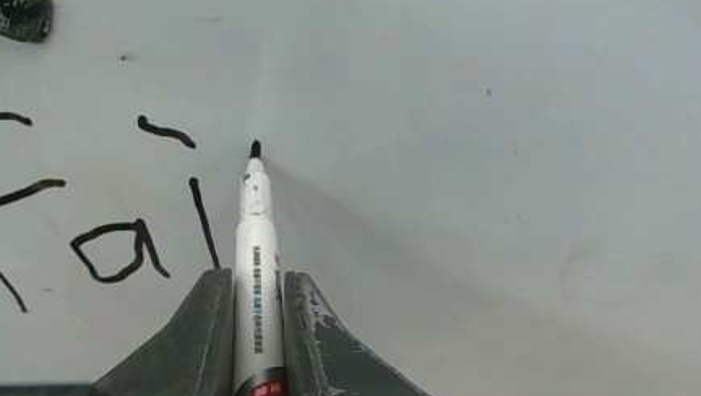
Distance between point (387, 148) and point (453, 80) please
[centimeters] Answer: Close to 2.5 centimeters.
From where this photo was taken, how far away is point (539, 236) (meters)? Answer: Point (539, 236) sits about 0.212 meters away.
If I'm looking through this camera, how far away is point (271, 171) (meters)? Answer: I'd say 0.190 meters.
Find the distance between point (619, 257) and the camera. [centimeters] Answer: Somewhere near 21.9 centimeters.
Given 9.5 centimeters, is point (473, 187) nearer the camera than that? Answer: no
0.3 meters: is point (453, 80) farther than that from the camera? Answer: no
